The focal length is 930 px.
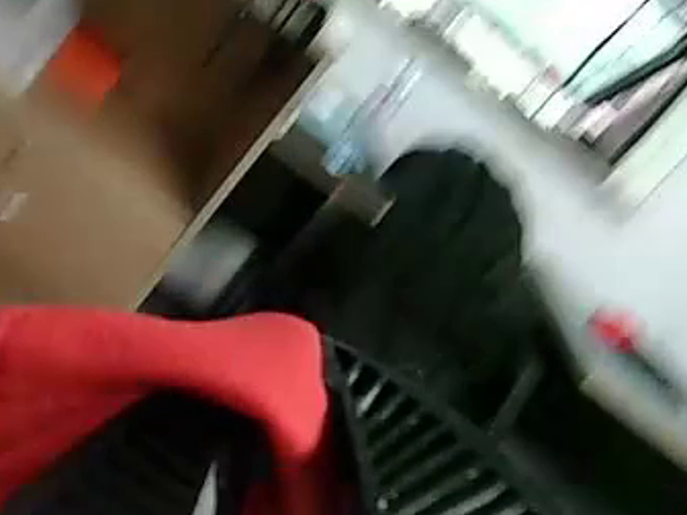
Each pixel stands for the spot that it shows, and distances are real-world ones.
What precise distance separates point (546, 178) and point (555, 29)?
0.407m

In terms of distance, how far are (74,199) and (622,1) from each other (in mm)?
1612

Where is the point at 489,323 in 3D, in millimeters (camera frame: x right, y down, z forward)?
(314, 142, 2014)

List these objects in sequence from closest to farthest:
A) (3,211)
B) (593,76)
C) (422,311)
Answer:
(3,211) → (422,311) → (593,76)

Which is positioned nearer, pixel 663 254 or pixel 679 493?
pixel 679 493

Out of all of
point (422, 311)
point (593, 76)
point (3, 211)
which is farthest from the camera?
point (593, 76)

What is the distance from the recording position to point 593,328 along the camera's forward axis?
219.7 centimetres

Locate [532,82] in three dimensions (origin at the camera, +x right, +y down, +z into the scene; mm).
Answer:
(515, -477, 2520)

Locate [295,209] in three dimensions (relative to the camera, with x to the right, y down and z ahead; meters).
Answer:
(-0.105, -0.105, 2.010)

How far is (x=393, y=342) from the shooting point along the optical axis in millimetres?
2020

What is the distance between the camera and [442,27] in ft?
8.055

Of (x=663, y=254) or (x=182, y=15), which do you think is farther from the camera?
(x=663, y=254)

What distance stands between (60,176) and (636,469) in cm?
135.2

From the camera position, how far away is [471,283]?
2015 mm

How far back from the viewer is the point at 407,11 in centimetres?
244.7

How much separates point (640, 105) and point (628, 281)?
19.33 inches

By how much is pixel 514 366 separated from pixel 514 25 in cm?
97.2

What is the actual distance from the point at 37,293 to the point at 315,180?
0.626 meters

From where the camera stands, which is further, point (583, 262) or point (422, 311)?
point (583, 262)

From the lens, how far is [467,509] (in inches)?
3.92

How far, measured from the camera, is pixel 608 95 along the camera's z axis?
8.309 ft

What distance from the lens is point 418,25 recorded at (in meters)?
2.442

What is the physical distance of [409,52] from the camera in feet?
8.061
